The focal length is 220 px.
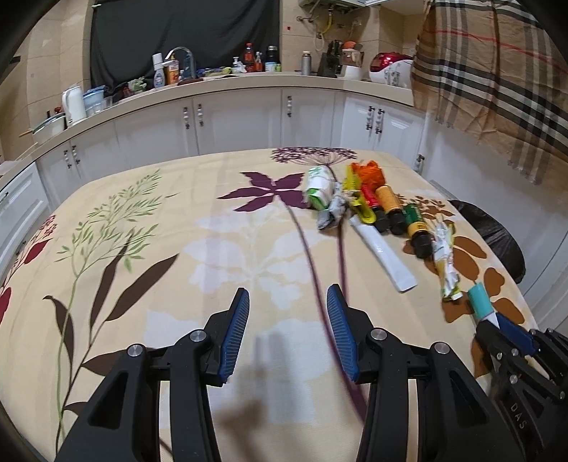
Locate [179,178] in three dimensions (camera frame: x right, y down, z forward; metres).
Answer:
(-0.172, -0.087, 0.328)

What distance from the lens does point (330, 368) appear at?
0.12 metres

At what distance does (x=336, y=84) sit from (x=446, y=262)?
1131 millimetres

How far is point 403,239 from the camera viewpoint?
0.21 meters

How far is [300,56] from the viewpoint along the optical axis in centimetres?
123.0

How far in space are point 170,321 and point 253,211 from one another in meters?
0.15

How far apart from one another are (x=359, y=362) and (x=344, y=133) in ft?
4.13

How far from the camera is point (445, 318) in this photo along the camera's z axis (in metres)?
0.14

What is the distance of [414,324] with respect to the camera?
0.445 ft

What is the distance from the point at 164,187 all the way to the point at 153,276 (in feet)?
0.62

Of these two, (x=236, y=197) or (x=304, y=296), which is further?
(x=236, y=197)

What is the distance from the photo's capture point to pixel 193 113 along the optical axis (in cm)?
89.3

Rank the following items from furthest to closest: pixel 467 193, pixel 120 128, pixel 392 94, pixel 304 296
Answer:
pixel 120 128, pixel 392 94, pixel 467 193, pixel 304 296

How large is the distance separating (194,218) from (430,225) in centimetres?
28.5

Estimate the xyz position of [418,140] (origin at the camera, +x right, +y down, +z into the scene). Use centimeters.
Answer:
(47.9, -32.9, 63.8)

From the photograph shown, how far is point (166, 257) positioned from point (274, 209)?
0.13m

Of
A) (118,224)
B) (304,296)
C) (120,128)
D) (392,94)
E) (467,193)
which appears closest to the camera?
(304,296)

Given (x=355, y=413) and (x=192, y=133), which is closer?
(x=355, y=413)

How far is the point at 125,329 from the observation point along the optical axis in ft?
0.41

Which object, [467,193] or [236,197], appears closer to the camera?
[236,197]

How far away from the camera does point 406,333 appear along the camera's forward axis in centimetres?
13.1

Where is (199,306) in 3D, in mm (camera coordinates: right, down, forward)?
(-64, 57, 152)

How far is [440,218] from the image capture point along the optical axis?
241 millimetres
